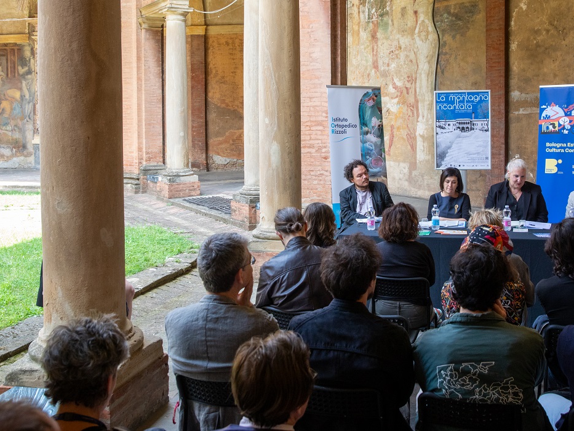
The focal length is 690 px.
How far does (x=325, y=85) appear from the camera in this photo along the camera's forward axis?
401 inches

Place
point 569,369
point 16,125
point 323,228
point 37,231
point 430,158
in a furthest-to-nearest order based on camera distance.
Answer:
point 16,125 → point 430,158 → point 37,231 → point 323,228 → point 569,369

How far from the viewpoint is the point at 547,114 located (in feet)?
27.4

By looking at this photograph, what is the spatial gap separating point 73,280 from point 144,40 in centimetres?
1412

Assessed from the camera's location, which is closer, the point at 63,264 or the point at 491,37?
the point at 63,264

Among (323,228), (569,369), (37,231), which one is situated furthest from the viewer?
(37,231)

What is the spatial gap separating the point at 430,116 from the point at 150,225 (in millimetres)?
5994

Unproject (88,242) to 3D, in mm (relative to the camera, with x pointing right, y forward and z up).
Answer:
(-983, 3394, -136)

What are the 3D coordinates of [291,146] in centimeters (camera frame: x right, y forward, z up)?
(5, 710, 71)

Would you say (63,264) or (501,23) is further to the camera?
(501,23)

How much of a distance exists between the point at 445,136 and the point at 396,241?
16.0 feet

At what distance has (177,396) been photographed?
4299 mm

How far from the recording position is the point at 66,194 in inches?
132

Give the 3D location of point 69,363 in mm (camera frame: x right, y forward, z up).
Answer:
(-612, 1922, -416)

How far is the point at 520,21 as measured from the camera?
1199 cm

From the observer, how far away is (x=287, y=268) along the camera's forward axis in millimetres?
3969

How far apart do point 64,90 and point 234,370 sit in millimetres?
1982

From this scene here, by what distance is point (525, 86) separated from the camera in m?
12.0

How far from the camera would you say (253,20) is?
35.1ft

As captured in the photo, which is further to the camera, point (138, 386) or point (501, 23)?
point (501, 23)

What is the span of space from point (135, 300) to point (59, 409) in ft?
16.8

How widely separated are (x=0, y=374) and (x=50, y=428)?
154 inches

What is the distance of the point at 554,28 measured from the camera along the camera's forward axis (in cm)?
1159
